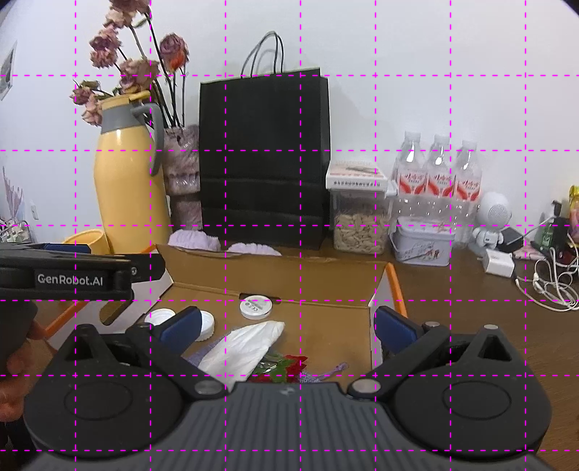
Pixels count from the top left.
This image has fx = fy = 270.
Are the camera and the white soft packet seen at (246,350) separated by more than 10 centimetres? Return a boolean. true
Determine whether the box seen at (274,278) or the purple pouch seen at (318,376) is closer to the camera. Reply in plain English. the purple pouch
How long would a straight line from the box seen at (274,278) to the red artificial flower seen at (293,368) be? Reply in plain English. roughly 14.9 centimetres
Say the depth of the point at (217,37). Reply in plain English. About 48.1 centimetres.
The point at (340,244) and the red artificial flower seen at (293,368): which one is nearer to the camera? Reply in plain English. The red artificial flower seen at (293,368) is closer.
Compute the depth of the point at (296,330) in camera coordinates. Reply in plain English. Roughly 30.2 centimetres from the viewpoint.
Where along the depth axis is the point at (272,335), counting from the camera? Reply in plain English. Somewhere near 23.8 centimetres.
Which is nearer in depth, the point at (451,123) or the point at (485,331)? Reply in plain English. Going with the point at (485,331).
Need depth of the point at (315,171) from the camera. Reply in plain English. It's about 44.5 centimetres away.
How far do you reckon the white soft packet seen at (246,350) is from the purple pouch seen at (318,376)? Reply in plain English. About 7.4 centimetres.
